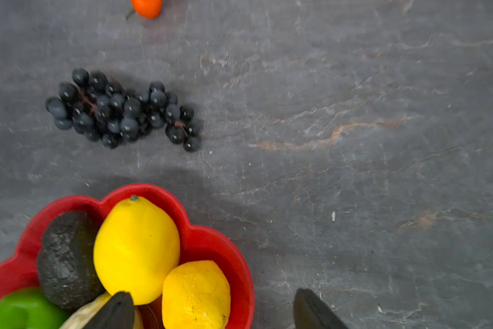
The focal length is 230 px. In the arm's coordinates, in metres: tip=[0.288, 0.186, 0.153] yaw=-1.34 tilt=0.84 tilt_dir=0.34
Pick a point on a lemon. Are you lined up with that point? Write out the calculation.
Lemon: at (137, 241)
Where the gripper would land if it went straight down: (228, 285)
Offset right in the picture ~ -0.066 m
Offset up in the picture ~ 0.028 m
Picture right, in the arm's axes = (cos(yaw), sin(yaw)) = (cos(-1.34), sin(-1.34)) = (0.229, -0.973)
Picture up, in the arm's axes = (-sin(yaw), cos(yaw)) = (0.973, 0.229)
Move = offset right * picture right + offset up * picture up = -0.066 * (0.229, -0.973) + 0.028 * (0.973, 0.229) = (0.012, 0.071) m
New position = tip + move = (0.288, 0.186) + (0.012, 0.071) = (0.300, 0.257) m
Length of the move = sqrt(0.012**2 + 0.071**2) = 0.072 m
Lined up (within 0.02 m)? 0.072 >= 0.02, so no
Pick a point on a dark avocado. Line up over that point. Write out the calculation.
Dark avocado: at (70, 285)
Where the gripper would land if it went straight down: (228, 285)
Offset right in the picture ~ -0.126 m
Offset up in the picture ~ -0.002 m
Picture right, in the arm's axes = (cos(yaw), sin(yaw)) = (cos(-1.34), sin(-1.34)) = (0.229, -0.973)
Picture up, in the arm's axes = (-sin(yaw), cos(yaw)) = (0.973, 0.229)
Move = offset right * picture right + offset up * picture up = -0.126 * (0.229, -0.973) + (-0.002) * (0.973, 0.229) = (-0.031, 0.122) m
New position = tip + move = (0.288, 0.186) + (-0.031, 0.122) = (0.257, 0.308) m
Length of the move = sqrt((-0.031)**2 + 0.122**2) = 0.126 m
Lined up to begin with (within 0.02 m)? 0.126 >= 0.02, so no
